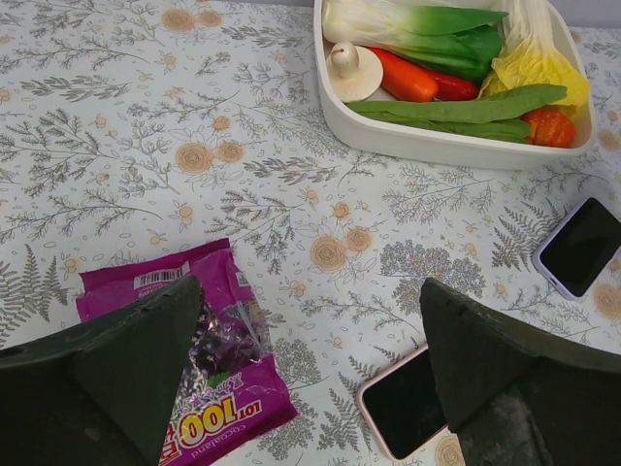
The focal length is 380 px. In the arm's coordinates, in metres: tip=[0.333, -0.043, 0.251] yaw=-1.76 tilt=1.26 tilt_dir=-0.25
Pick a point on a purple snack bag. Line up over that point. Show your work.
Purple snack bag: pixel (231, 400)
Going straight down, the gripper lands at: (265, 339)
Error right in the image ≈ -0.023 m
Error up in the image ≈ -0.046 m
Image right, in the arm's axes = (cos(yaw), sin(yaw)) = (cos(-1.76), sin(-1.76)) = (-0.188, -0.982)
Image up, in the arm's axes = (-sin(yaw), cos(yaw)) = (0.982, -0.188)
Move = error right × image right + error up × image up = -0.023 × (-0.188, -0.982) + (-0.046) × (0.982, -0.188) = (-0.041, 0.031) m
Goal = tip + move = (0.333, -0.043) + (-0.041, 0.031) = (0.292, -0.012) m
Length of the move = √((-0.041)² + 0.031²) = 0.051 m
Lined up before the move (within 0.02 m)? 0.051 ≥ 0.02, so no
